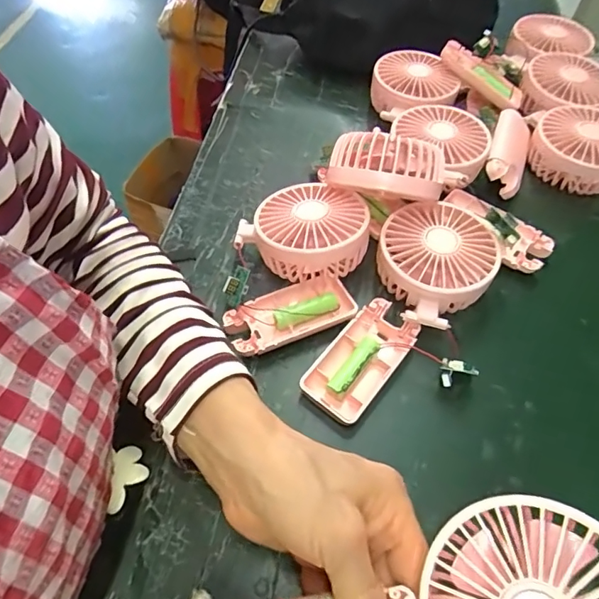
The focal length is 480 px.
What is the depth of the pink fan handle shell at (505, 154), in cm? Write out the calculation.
Edge pixels: (518, 112), (499, 194)
Real span ≈ 8.0 cm
Span in the image = √((518 - 499)² + (194 - 112)²) = 84 px
Distance = focal length × real span / span in the image = 480 × 8.0 / 84 = 45.7 cm
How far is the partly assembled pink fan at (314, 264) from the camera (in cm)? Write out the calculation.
Edge pixels: (296, 184), (296, 341)
Real span ≈ 12.0 cm
Span in the image = 341 - 184 = 157 px
Distance = focal length × real span / span in the image = 480 × 12.0 / 157 = 36.7 cm
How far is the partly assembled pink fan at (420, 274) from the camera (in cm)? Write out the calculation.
Edge pixels: (475, 214), (314, 402)
Real span ≈ 18.4 cm
Span in the image = √((475 - 314)² + (402 - 214)²) = 248 px
Distance = focal length × real span / span in the image = 480 × 18.4 / 248 = 35.6 cm
